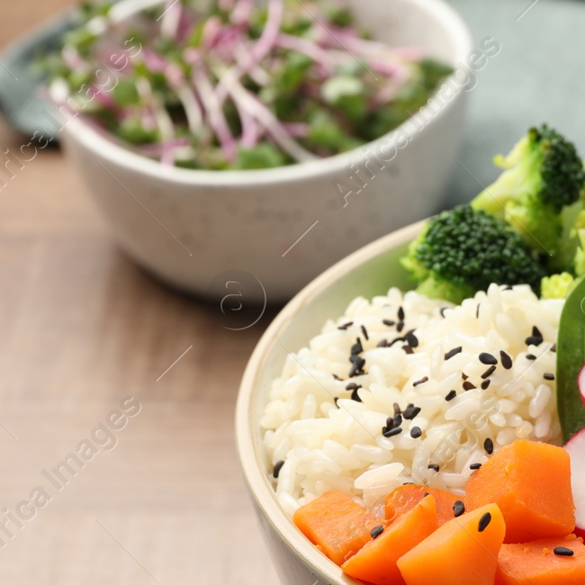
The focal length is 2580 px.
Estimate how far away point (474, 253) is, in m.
0.562
